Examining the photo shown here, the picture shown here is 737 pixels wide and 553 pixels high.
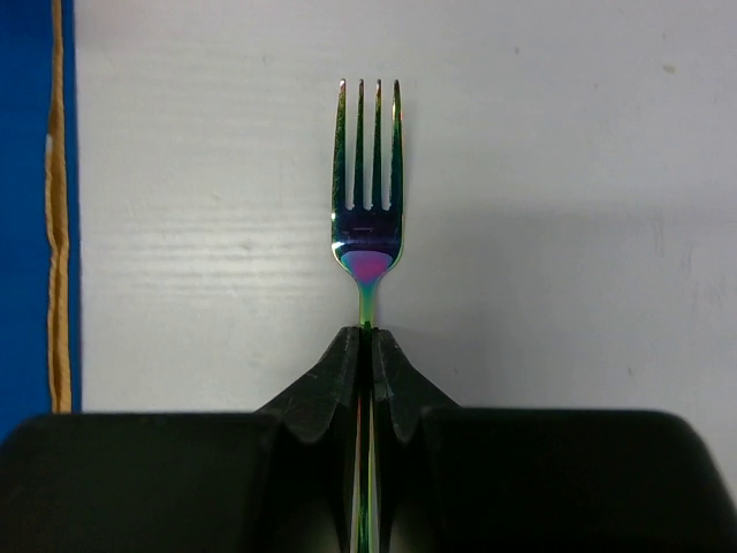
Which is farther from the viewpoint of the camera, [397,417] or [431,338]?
[431,338]

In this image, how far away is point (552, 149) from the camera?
15.2 centimetres

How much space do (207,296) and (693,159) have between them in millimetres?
170

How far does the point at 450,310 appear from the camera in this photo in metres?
0.152

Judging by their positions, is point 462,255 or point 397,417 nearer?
point 397,417

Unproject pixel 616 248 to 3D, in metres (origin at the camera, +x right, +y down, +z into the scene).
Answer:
(0.085, -0.009, 0.152)

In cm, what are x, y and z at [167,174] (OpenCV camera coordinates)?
(-6.6, -3.3, 15.1)

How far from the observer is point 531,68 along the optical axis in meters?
0.152

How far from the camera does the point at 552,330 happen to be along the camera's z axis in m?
0.152

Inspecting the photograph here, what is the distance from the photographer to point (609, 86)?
0.152 meters

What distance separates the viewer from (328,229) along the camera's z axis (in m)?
0.151

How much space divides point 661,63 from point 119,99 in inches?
7.22

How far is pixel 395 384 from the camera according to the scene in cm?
9.4

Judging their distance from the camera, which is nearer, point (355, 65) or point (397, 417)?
point (397, 417)

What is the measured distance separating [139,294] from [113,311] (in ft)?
0.035

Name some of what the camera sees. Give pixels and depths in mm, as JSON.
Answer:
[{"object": "iridescent fork", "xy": [367, 236], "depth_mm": 148}]

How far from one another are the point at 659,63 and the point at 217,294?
16.8 centimetres

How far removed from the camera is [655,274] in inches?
5.99
